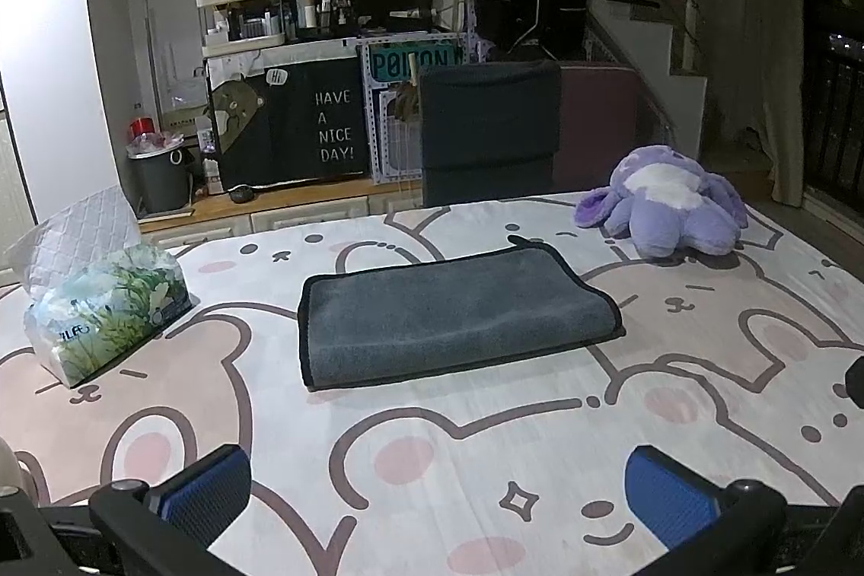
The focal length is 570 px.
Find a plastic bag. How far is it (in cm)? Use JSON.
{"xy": [104, 310], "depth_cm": 49.5}
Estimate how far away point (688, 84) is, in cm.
232.4
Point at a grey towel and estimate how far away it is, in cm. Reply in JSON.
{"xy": [451, 314], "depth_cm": 56.0}
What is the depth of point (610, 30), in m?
2.10
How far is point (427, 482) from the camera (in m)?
0.40
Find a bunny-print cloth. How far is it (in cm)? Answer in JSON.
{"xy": [515, 447], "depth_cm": 42.7}
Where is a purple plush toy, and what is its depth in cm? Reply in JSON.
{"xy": [664, 211], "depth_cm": 64.7}
